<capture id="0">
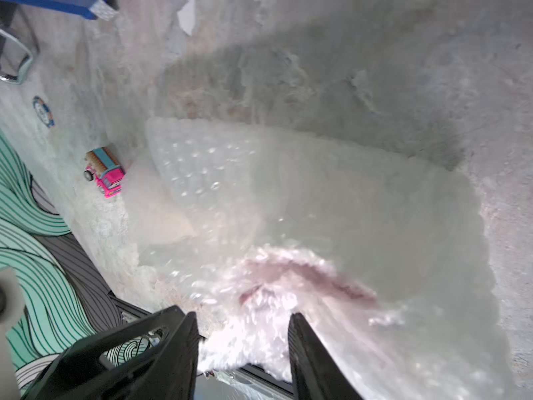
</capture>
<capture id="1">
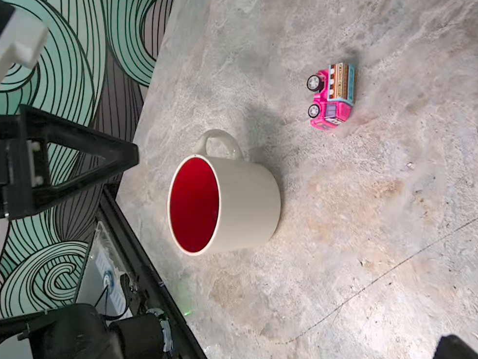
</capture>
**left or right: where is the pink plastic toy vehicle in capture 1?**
right

